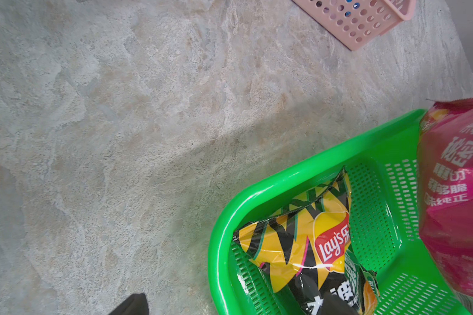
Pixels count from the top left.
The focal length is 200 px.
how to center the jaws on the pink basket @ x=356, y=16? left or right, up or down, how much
Right: 184 mm, up: 161 mm
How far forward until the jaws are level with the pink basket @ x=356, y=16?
325 mm
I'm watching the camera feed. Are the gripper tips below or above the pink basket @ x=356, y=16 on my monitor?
Below
